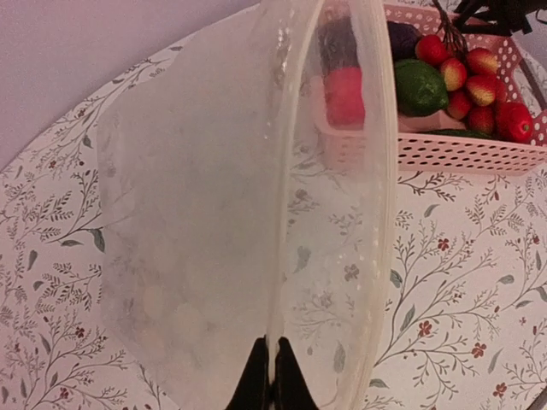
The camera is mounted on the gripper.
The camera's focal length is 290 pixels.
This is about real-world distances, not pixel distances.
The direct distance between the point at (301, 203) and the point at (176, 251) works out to 140 millimeters.
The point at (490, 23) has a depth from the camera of 262 millimeters.
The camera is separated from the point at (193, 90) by 370 millimeters.
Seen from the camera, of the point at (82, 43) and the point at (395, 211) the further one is the point at (82, 43).
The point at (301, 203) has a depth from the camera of 298 millimeters.
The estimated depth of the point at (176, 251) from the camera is 293 millimeters.
